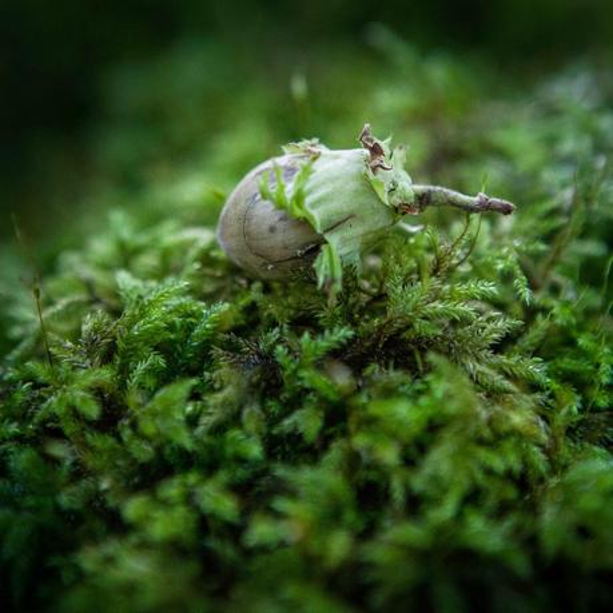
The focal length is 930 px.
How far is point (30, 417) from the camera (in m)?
0.13
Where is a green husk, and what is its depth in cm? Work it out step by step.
Position in the image: (343, 199)
Endpoints: (314, 265), (387, 140)
Apparent size = √((387 - 314)² + (265 - 140)²) = 145 px
Real size ≈ 2.0 cm
Depth = focal length · real size / apparent size = 930 · 2.0 / 145 = 12.8 cm
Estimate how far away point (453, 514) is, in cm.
10.9
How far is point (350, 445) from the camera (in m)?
0.12
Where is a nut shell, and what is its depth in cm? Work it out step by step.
Position in the image: (266, 227)
Endpoints: (254, 168), (277, 278)
Apparent size = √((277 - 254)² + (278 - 168)²) = 112 px
Real size ≈ 1.6 cm
Depth = focal length · real size / apparent size = 930 · 1.6 / 112 = 13.3 cm
